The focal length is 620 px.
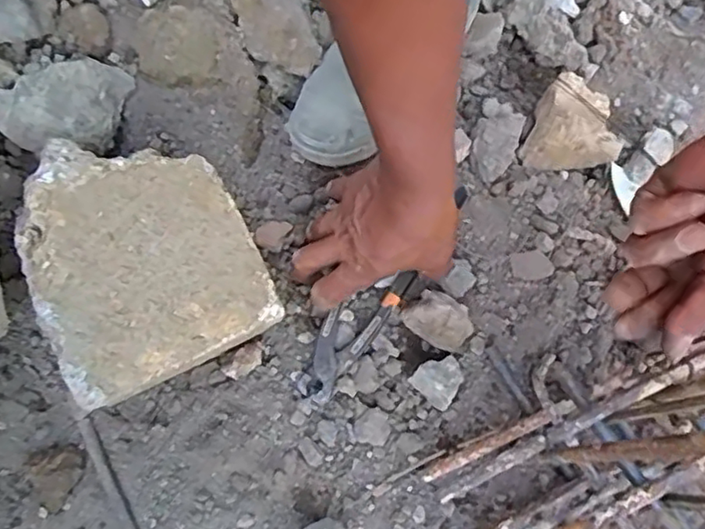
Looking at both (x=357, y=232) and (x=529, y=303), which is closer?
(x=357, y=232)

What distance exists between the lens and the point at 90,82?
1.684ft

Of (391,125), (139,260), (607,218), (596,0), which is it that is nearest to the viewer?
(391,125)

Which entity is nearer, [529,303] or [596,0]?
[529,303]

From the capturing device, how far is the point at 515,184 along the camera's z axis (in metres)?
0.585

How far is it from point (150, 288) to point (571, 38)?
0.477 meters

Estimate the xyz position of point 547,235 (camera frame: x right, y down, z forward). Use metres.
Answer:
(0.178, -0.027, 0.569)

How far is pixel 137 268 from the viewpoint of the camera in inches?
17.38

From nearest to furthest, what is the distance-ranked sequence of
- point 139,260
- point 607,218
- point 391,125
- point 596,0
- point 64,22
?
point 391,125
point 139,260
point 64,22
point 607,218
point 596,0

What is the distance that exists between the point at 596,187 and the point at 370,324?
0.263 m

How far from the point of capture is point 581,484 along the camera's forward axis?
476 mm

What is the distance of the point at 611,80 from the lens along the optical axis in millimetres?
653

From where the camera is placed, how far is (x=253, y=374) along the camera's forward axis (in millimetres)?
508

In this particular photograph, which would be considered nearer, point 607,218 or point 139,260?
point 139,260

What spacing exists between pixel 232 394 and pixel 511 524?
0.237 meters

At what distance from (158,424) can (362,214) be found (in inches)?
8.98

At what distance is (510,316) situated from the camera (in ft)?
1.768

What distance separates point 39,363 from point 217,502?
176 mm

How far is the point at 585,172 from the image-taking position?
1.964 ft

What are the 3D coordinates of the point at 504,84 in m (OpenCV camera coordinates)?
(0.158, -0.187, 0.645)

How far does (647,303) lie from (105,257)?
0.367m

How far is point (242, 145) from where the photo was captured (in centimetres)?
56.2

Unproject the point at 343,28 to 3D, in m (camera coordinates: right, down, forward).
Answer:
(-0.005, -0.121, 0.318)
